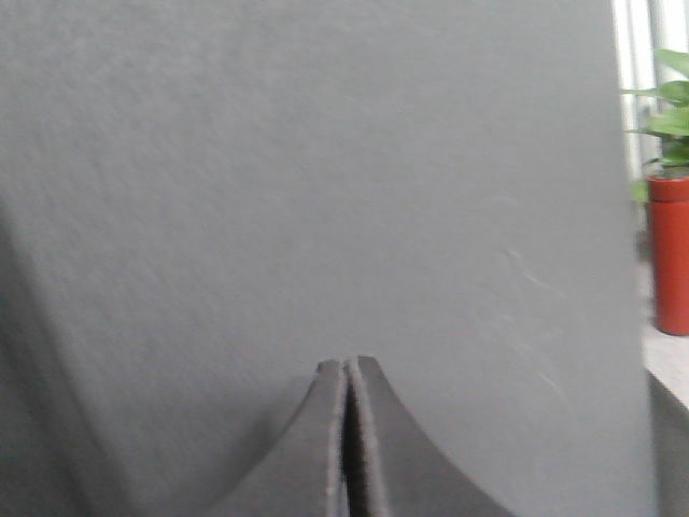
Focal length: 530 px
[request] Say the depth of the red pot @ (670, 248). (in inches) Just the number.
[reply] 28.4
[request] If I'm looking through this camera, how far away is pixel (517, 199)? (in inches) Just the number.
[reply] 9.8
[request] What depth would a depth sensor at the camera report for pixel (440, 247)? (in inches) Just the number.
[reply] 7.8
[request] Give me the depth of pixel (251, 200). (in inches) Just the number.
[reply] 5.2
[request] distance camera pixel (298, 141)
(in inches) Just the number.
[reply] 5.6
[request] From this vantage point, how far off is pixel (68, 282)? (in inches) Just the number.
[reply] 4.2
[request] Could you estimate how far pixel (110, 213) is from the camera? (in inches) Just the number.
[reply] 4.3
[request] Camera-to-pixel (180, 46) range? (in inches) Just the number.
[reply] 4.6
